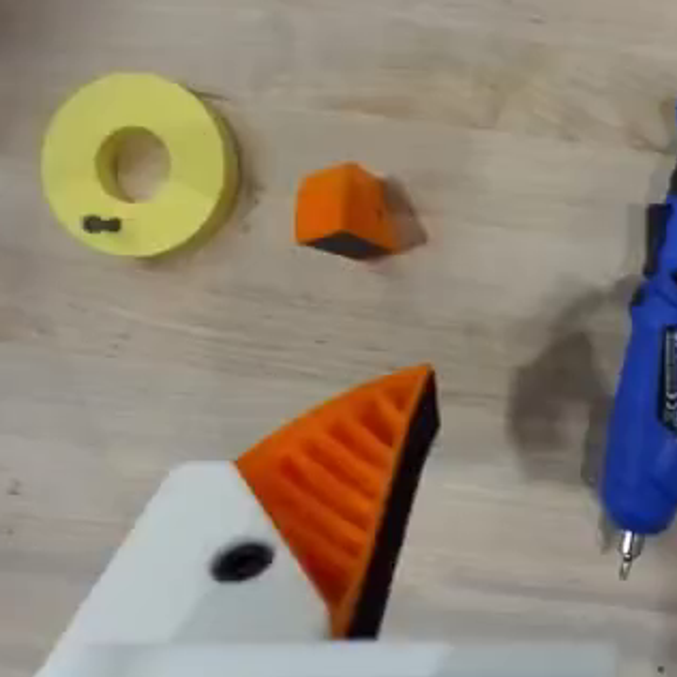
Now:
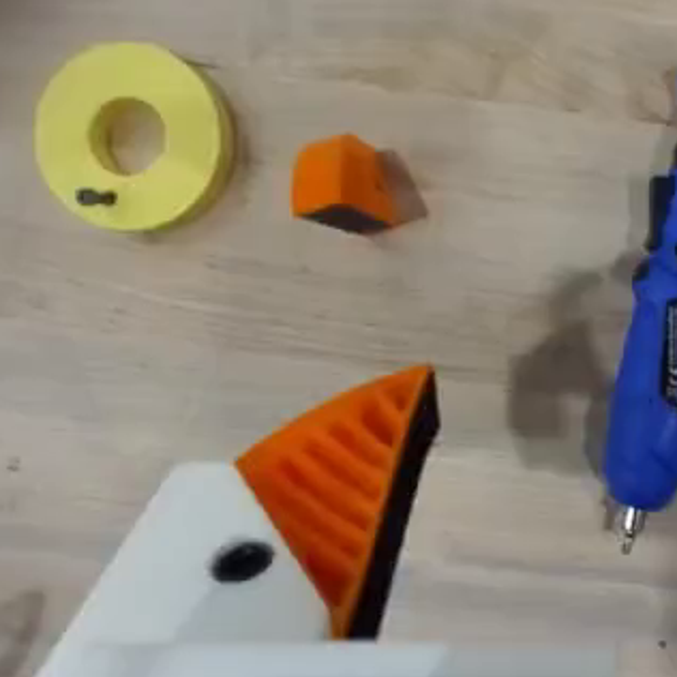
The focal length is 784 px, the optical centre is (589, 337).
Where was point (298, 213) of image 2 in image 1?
[301, 239]
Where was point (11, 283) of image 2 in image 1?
[15, 309]
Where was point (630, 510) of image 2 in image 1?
[628, 535]
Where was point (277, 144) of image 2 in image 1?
[281, 172]
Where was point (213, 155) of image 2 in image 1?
[217, 183]
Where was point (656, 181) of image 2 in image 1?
[653, 208]
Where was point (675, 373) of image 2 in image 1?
[672, 398]
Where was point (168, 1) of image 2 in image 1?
[174, 33]
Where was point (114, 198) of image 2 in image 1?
[119, 224]
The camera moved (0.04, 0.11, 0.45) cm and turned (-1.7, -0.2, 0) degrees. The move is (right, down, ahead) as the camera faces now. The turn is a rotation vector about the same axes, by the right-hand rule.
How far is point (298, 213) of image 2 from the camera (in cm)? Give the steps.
In image 1: (301, 239)
Lens distortion: small
Corrected for the turn = (301, 239) rotated by (1.7, 0.2, 0) degrees = (303, 215)
Parallax in x = 303 - 298 = 5 px, too small to triangulate
Depth by eye ≈ 29.9 cm
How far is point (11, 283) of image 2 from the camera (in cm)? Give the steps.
In image 1: (15, 309)
Lens distortion: small
Corrected for the turn = (15, 309) rotated by (1.7, 0.2, 0) degrees = (18, 286)
Parallax in x = 18 - 11 = 7 px, too small to triangulate
Depth by eye ≈ 39.0 cm
